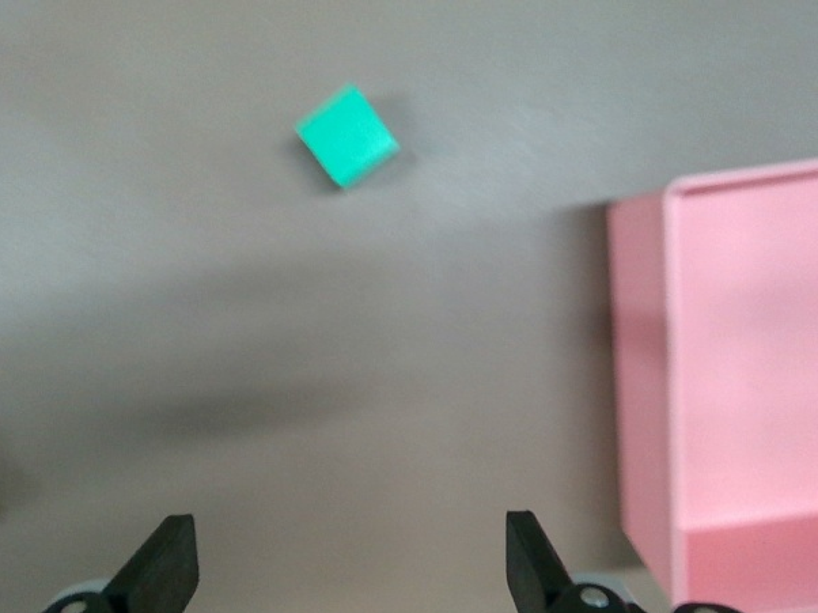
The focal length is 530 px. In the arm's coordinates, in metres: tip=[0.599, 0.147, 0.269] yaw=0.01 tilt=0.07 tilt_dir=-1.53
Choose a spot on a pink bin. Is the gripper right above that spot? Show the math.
Pink bin: at (714, 254)
Spot straight below the gripper: (369, 339)
Offset right in the image ≈ 0.281 m
Offset up in the image ≈ 0.065 m
Image right, in the arm's axes = (cos(yaw), sin(yaw)) = (cos(0.01), sin(0.01)) = (1.000, 0.010)
Image up, in the arm's axes = (-sin(yaw), cos(yaw)) = (-0.010, 1.000)
Move = offset right × image right + offset up × image up = 0.281 × (1.000, 0.010) + 0.065 × (-0.010, 1.000) = (0.280, 0.068) m
Goal = tip + move = (0.599, 0.147) + (0.280, 0.068) = (0.879, 0.215) m
Distance to move = √(0.280² + 0.068²) = 0.288 m
Lined up (within 0.02 m)? 0.288 ≥ 0.02, so no
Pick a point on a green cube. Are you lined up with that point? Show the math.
Green cube: at (345, 135)
Spot straight below the gripper: (369, 339)
Offset right in the image ≈ -0.012 m
Offset up in the image ≈ 0.149 m
Image right, in the arm's axes = (cos(yaw), sin(yaw)) = (cos(0.01), sin(0.01)) = (1.000, 0.010)
Image up, in the arm's axes = (-sin(yaw), cos(yaw)) = (-0.010, 1.000)
Move = offset right × image right + offset up × image up = -0.012 × (1.000, 0.010) + 0.149 × (-0.010, 1.000) = (-0.013, 0.149) m
Goal = tip + move = (0.599, 0.147) + (-0.013, 0.149) = (0.586, 0.296) m
Distance to move = √((-0.013)² + 0.149²) = 0.150 m
Lined up (within 0.02 m)? 0.150 ≥ 0.02, so no
